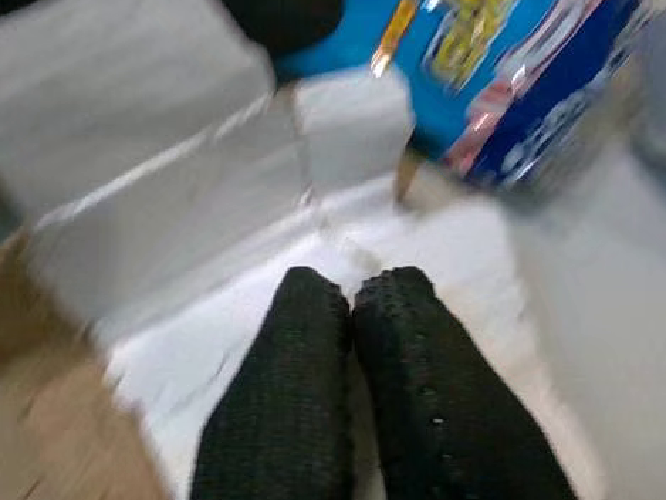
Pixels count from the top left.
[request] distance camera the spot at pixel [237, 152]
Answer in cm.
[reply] 11.4 cm or so.
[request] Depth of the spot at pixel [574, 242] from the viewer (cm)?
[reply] Somewhere near 14.4 cm.
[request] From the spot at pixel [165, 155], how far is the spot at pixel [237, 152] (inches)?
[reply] The distance is about 0.6 in.
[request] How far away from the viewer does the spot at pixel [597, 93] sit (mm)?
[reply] 159 mm, roughly.
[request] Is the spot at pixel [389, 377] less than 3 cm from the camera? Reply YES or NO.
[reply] NO.
